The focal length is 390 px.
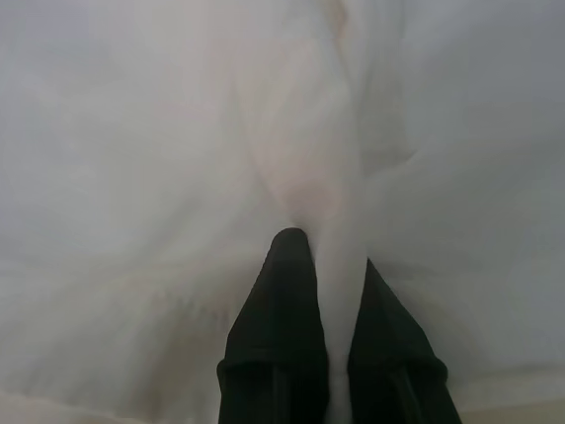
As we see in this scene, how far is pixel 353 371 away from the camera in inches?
2.30

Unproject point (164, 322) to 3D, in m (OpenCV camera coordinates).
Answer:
(-0.027, 0.025, 0.088)

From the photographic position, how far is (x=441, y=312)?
7.9 centimetres

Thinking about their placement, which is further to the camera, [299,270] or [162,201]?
[162,201]

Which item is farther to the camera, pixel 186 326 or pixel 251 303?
pixel 186 326

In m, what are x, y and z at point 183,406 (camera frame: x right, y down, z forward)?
(-0.021, 0.040, 0.079)

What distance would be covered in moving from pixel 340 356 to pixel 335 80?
0.178 ft

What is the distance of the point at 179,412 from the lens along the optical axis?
79 millimetres

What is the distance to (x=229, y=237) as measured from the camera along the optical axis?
0.093 metres

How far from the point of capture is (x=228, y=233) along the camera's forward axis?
9.3 centimetres

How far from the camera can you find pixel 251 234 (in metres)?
0.090

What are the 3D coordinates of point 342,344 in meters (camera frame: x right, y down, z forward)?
(0.009, 0.021, 0.061)

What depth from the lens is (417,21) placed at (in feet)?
0.287

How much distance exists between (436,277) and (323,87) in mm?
46

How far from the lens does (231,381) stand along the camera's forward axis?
2.22 inches

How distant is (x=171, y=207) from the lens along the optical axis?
9.9cm

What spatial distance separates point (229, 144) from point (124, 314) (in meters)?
0.047

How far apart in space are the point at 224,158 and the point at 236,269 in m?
0.027

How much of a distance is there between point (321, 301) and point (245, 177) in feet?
0.125

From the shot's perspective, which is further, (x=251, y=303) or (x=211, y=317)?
(x=211, y=317)
